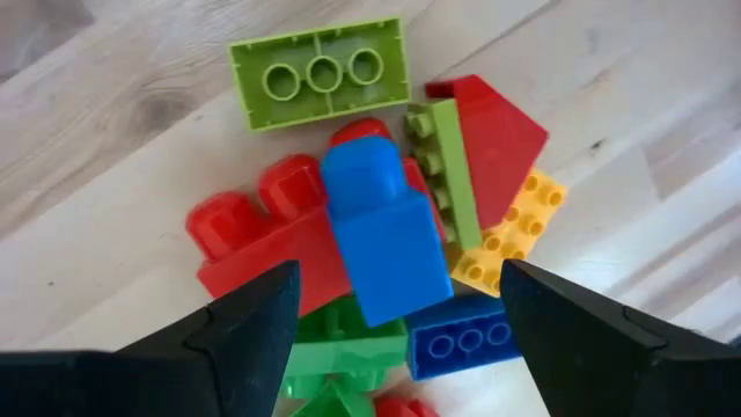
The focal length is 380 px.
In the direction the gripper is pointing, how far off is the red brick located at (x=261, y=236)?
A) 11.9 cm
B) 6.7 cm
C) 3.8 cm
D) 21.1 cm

C) 3.8 cm

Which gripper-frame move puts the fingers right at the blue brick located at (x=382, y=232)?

Left by 0.7 cm; up by 0.8 cm; forward by 1.5 cm

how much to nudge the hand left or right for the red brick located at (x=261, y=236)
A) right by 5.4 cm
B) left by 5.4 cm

B) left by 5.4 cm

